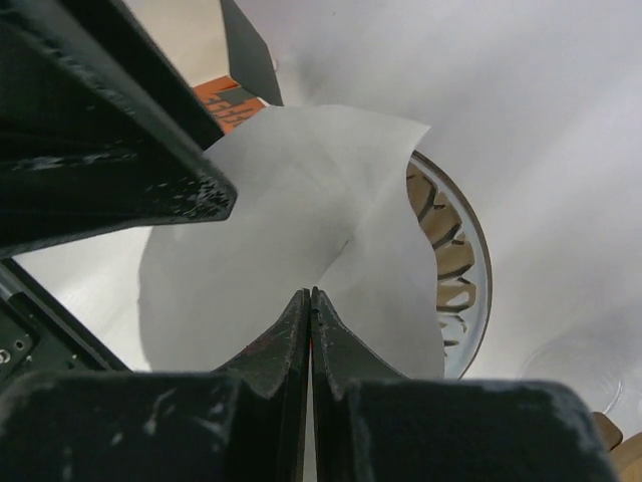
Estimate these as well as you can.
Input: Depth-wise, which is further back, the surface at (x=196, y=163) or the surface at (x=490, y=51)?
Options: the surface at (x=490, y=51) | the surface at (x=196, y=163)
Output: the surface at (x=490, y=51)
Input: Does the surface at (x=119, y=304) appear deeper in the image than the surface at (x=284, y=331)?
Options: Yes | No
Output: Yes
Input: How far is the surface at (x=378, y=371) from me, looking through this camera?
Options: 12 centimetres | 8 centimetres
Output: 8 centimetres
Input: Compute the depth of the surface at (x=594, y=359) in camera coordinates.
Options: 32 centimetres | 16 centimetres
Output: 32 centimetres
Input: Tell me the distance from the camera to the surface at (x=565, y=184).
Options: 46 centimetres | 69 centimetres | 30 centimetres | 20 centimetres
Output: 30 centimetres
